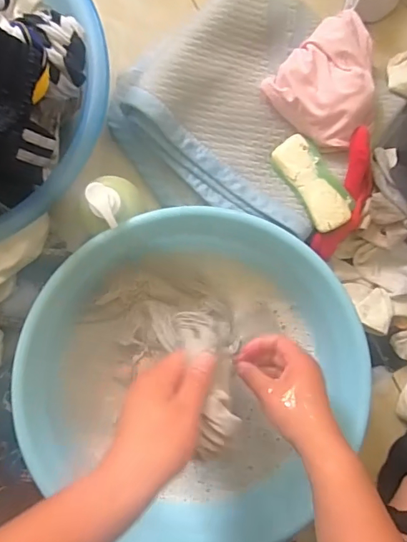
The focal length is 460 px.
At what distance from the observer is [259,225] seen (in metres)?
0.471

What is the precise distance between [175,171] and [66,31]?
0.621 ft

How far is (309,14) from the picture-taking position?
1.899 feet

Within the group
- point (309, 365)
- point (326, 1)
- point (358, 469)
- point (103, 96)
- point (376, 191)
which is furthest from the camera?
point (326, 1)

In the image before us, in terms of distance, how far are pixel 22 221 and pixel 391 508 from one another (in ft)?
1.714

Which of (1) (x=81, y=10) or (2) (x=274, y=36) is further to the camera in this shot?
(2) (x=274, y=36)

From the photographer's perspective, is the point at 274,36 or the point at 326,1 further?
the point at 326,1

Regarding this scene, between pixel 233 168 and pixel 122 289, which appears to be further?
pixel 233 168

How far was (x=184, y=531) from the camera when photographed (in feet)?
1.611

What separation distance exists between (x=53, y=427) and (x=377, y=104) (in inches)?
21.04

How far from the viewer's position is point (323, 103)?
53.3cm

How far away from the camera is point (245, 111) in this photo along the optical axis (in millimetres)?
567

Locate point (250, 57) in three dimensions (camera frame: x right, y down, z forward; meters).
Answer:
(0.058, -0.261, 0.564)

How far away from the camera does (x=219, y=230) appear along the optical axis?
0.483 m

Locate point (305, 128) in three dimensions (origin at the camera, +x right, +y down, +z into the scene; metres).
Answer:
(0.122, -0.170, 0.549)

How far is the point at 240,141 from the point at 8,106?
0.924ft

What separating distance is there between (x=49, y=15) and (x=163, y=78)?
0.132m

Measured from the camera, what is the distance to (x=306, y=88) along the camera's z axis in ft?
1.744

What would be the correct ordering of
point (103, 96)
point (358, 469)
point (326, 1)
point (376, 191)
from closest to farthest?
point (358, 469), point (103, 96), point (376, 191), point (326, 1)

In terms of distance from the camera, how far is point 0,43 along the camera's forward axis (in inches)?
15.13

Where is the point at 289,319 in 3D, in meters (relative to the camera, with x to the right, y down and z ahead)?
(0.103, 0.058, 0.543)

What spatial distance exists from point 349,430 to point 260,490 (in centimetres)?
12.3

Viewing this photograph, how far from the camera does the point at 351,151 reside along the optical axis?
54.0 centimetres
